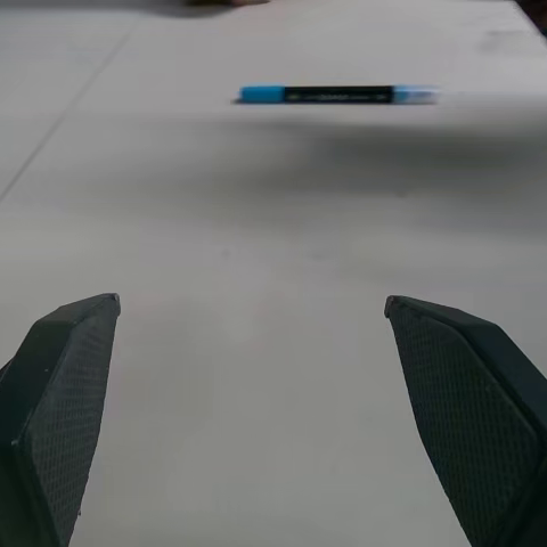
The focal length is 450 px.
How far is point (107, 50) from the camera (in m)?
0.449
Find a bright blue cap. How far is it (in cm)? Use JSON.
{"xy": [253, 94], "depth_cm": 33.9}
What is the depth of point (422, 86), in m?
0.339
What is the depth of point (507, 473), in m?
0.062
